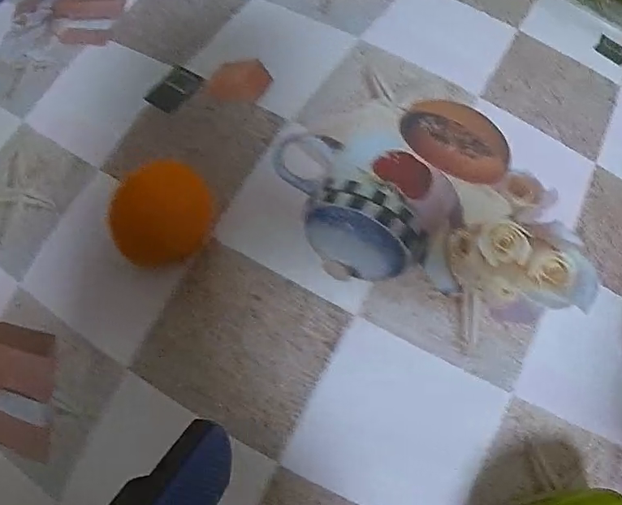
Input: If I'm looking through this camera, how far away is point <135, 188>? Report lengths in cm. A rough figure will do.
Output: around 16cm
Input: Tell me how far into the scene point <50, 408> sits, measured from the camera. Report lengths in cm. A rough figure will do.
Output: around 17cm
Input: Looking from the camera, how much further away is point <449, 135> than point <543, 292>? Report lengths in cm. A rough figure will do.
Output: around 3cm
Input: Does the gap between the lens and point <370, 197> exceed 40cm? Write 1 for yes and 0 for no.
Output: 0
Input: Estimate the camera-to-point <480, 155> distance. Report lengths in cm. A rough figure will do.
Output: around 21cm
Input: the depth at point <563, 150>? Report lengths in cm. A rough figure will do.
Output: around 21cm
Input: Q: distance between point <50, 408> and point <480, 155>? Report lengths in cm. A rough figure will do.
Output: around 21cm
